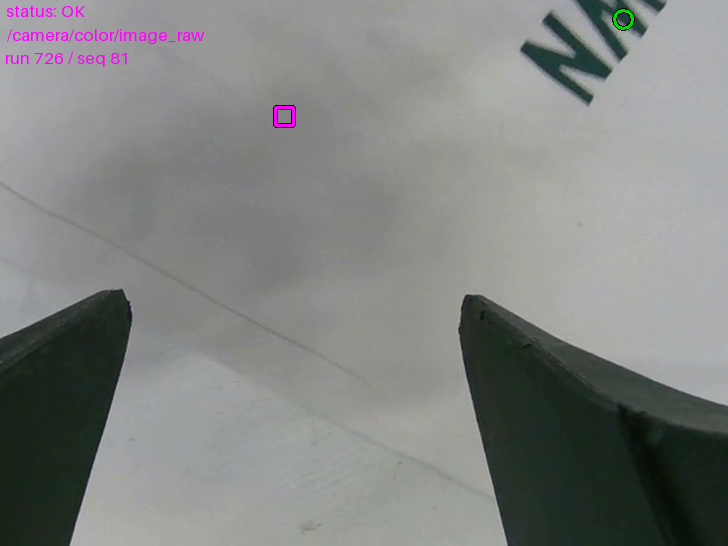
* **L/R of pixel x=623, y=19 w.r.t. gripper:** Right
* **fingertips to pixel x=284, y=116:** 6 centimetres
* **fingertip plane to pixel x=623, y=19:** 8 centimetres
